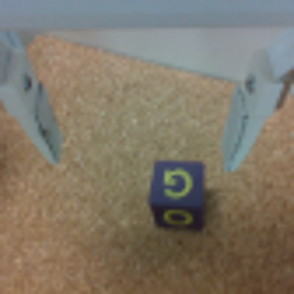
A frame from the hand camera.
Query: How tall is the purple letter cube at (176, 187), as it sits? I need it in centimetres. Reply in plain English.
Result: It's 3.6 centimeters tall.
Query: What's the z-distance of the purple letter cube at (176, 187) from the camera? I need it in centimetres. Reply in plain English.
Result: Approximately 23.5 centimeters.
